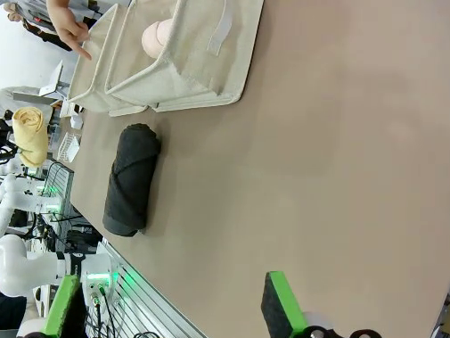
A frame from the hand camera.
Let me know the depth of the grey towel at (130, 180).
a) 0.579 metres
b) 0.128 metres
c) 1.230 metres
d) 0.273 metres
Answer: a
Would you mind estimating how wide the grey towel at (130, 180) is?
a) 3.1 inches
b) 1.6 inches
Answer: a
